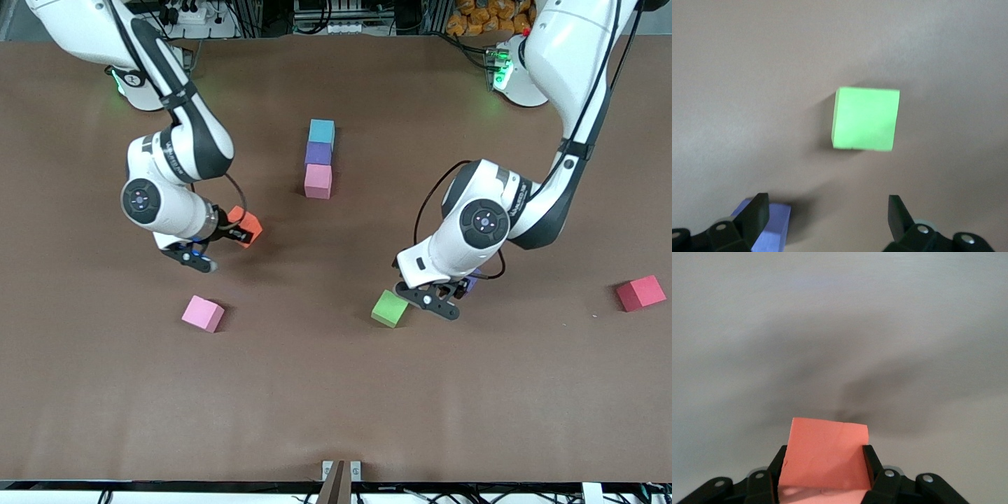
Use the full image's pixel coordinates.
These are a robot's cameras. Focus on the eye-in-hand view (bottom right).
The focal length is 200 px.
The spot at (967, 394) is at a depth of 201 mm.
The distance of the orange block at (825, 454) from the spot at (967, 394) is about 159 mm.
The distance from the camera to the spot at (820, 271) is 170 mm.
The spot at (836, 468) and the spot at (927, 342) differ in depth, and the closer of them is the spot at (836, 468).
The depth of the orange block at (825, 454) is 126 mm.
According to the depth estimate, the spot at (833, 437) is 139 mm from the camera.
